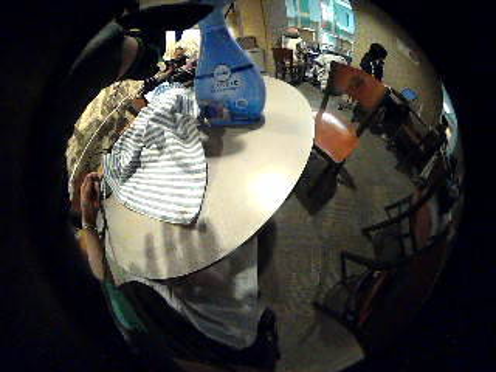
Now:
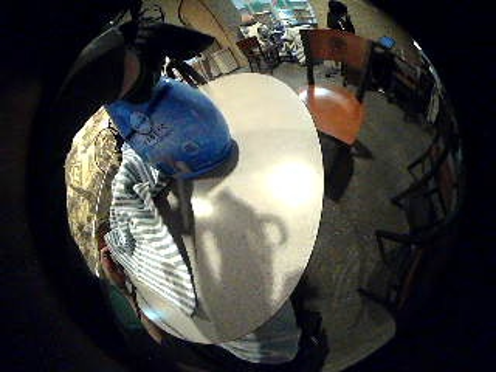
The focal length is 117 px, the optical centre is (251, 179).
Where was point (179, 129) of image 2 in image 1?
[244, 88]
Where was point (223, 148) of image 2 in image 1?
[258, 113]
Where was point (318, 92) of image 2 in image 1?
[326, 117]
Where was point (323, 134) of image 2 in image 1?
[318, 149]
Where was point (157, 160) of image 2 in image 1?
[209, 101]
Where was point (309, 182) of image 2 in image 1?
[305, 142]
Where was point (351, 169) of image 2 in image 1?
[332, 191]
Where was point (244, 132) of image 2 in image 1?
[271, 111]
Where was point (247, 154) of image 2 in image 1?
[271, 122]
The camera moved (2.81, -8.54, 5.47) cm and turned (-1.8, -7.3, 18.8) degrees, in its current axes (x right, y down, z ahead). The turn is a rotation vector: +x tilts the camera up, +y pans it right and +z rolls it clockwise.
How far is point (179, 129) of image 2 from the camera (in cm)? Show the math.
Same point in image 1: (244, 88)
Lens distortion: too large to triangulate
Estimated depth ≈ 8.9 cm
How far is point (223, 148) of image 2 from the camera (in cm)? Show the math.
Same point in image 1: (258, 113)
Lens distortion: too large to triangulate
Estimated depth ≈ 12.2 cm
